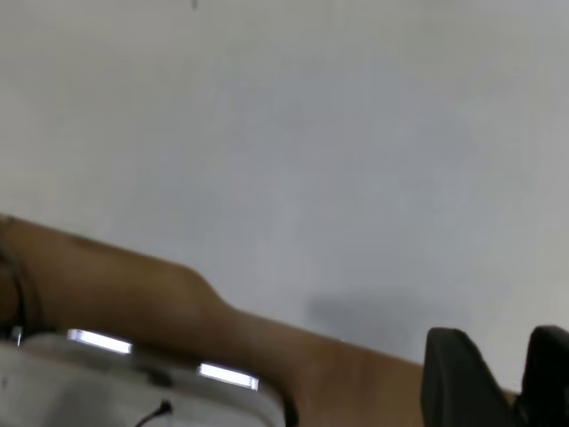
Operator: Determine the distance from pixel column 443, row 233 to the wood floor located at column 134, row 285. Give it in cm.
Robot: 28.8
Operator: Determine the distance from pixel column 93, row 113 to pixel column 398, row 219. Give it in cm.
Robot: 30.3
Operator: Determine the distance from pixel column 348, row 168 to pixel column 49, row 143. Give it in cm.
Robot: 28.1
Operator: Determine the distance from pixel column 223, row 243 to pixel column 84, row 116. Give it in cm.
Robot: 17.8
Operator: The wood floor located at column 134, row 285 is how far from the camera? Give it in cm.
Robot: 49.8
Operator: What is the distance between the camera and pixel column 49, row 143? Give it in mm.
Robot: 512
